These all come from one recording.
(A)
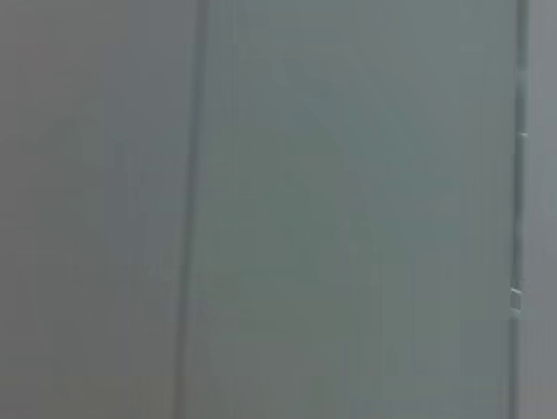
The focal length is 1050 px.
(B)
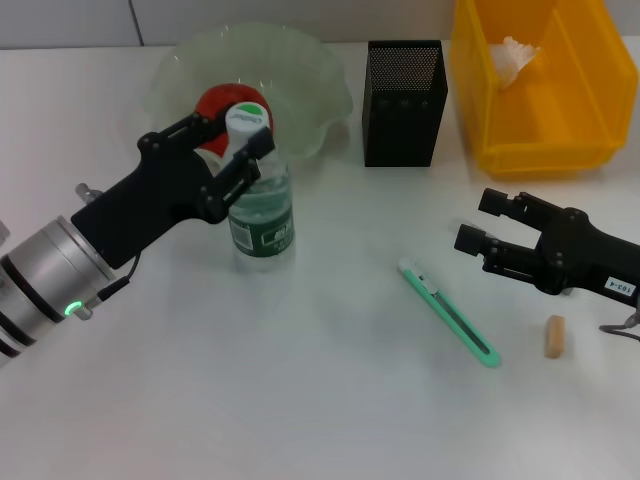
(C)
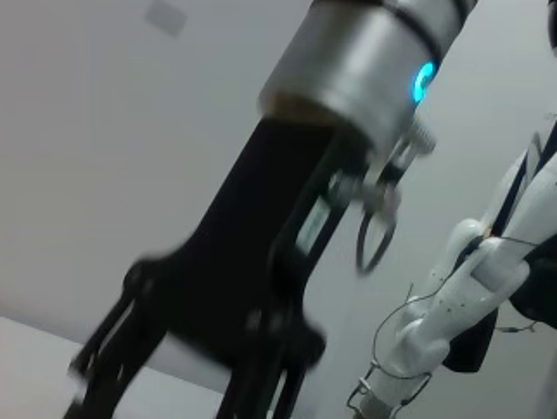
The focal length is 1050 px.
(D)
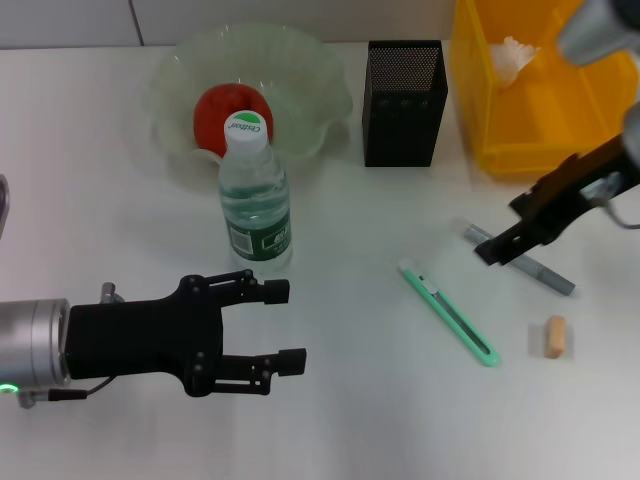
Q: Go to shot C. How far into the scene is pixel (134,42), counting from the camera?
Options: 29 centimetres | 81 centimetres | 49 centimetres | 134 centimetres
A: 81 centimetres
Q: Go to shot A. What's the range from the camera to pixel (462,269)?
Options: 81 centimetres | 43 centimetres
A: 81 centimetres
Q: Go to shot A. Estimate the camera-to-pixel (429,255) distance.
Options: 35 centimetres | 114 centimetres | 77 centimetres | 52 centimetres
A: 77 centimetres
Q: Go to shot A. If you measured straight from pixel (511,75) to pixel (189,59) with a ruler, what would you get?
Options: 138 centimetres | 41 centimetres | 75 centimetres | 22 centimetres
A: 41 centimetres
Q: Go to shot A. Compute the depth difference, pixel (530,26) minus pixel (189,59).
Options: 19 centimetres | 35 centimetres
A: 35 centimetres
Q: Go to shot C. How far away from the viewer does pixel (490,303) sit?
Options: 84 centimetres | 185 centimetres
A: 185 centimetres
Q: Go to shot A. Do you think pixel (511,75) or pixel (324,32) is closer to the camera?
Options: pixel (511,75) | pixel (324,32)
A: pixel (324,32)
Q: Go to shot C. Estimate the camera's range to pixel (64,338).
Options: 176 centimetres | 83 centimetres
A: 83 centimetres
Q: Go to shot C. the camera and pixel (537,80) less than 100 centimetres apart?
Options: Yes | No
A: No
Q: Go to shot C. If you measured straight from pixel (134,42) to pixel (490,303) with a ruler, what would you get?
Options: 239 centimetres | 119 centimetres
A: 119 centimetres
